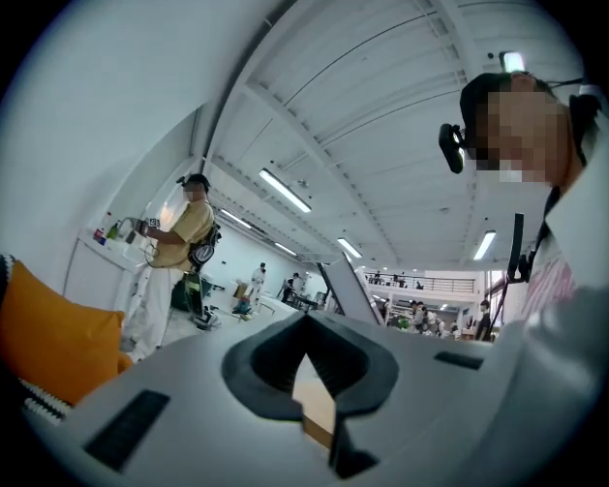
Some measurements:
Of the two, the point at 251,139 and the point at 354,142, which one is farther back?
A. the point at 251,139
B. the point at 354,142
A
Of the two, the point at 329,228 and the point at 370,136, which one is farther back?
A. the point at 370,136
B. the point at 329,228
B
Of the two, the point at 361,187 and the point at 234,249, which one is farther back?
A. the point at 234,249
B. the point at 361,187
A
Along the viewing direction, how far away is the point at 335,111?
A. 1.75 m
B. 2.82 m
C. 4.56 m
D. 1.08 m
D
